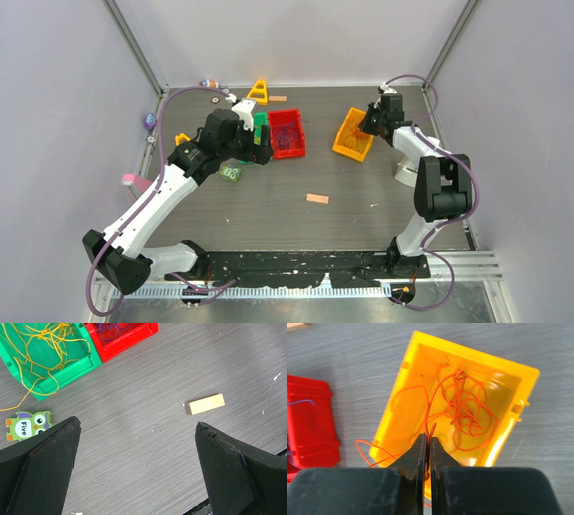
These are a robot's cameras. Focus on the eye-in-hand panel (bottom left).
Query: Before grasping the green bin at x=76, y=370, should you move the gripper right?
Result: no
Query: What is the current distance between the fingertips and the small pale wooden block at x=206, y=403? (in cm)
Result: about 29.4 centimetres
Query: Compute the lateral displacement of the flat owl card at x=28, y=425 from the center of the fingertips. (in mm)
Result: left: 182 millimetres
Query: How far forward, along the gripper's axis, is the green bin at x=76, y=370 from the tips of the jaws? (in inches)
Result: about 6.8 inches
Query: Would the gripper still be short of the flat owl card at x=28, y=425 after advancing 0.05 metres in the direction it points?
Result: yes
